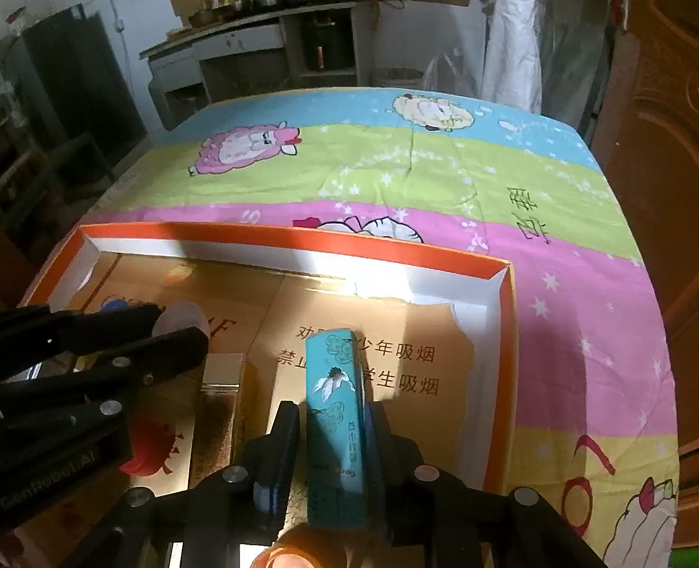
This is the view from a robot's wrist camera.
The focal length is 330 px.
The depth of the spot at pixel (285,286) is 17.1 cm.
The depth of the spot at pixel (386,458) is 8.2 cm.
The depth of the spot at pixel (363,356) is 14.1 cm.
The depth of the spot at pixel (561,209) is 20.8 cm.
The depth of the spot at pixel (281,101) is 37.3 cm.
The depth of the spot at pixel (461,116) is 30.7 cm.
